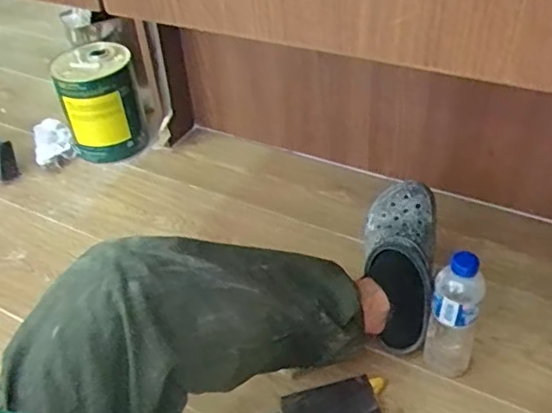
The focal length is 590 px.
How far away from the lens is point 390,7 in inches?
11.88

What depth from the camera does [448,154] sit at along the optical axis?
3.494 ft

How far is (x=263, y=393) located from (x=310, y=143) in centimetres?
54.0

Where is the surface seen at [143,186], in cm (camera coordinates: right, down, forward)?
(-26.4, -4.0, 118.2)

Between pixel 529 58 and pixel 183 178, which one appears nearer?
pixel 529 58

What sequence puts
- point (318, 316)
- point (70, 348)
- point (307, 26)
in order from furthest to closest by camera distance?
point (318, 316) → point (70, 348) → point (307, 26)

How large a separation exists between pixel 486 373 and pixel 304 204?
440 mm

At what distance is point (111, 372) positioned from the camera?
0.517 metres

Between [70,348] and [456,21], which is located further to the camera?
[70,348]

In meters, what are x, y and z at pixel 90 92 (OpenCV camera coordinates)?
(-0.351, -0.217, 1.123)

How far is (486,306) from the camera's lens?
88.7cm

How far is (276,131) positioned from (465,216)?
40.8 cm

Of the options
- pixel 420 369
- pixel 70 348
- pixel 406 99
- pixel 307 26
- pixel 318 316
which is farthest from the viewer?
pixel 406 99

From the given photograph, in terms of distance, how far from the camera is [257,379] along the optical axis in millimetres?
827

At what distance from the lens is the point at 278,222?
1084 millimetres

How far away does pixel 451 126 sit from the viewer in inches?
40.26

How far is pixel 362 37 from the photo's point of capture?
0.317m

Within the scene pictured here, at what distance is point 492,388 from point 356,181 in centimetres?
46.1

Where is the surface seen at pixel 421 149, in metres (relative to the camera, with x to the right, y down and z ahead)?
(0.266, -0.104, 1.084)

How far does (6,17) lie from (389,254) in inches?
54.29

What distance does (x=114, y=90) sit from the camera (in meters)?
1.125

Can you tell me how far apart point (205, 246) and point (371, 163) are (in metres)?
0.574

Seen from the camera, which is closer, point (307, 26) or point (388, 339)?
point (307, 26)
